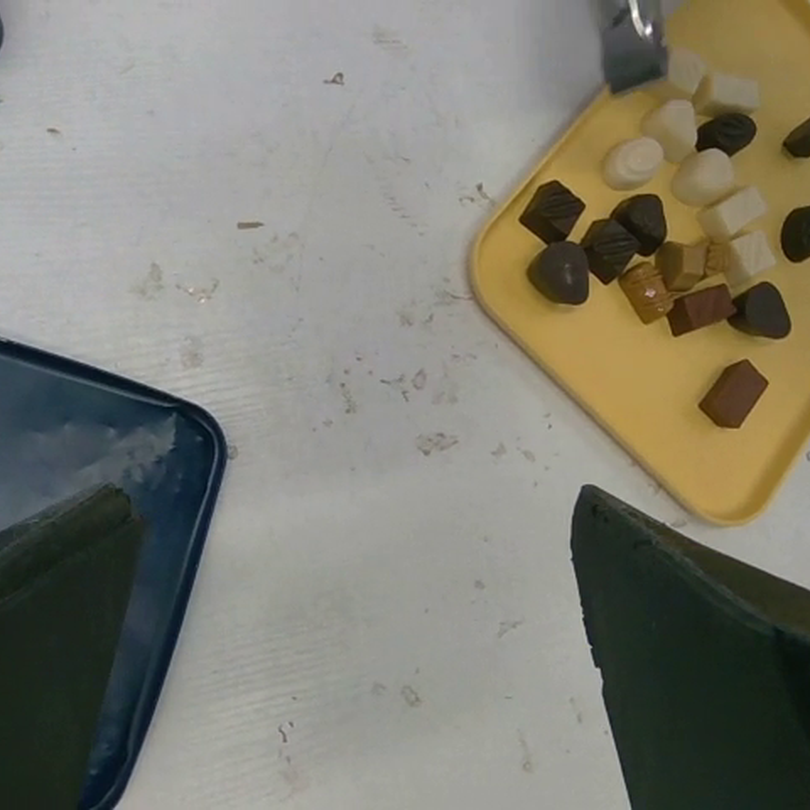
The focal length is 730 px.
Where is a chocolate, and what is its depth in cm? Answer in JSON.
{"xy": [552, 211], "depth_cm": 38.0}
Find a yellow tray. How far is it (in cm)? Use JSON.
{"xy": [637, 372], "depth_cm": 40.2}
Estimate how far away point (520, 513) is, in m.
0.376
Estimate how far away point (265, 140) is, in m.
0.361
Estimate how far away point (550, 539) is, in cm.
37.9
